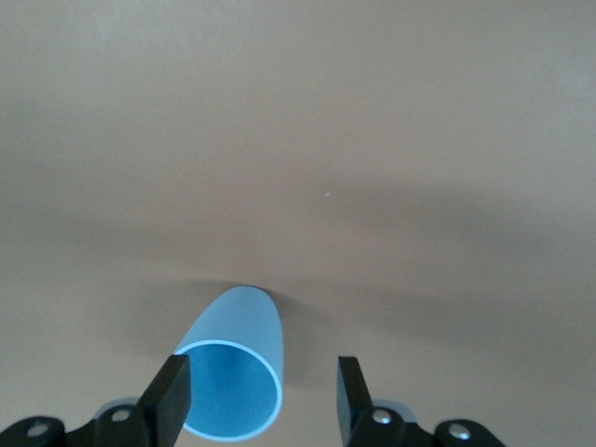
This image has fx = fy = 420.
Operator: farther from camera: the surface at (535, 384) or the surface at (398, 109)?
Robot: the surface at (535, 384)
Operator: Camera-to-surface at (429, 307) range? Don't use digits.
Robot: thirty-six centimetres
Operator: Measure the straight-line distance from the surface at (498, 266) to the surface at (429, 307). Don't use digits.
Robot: seven centimetres
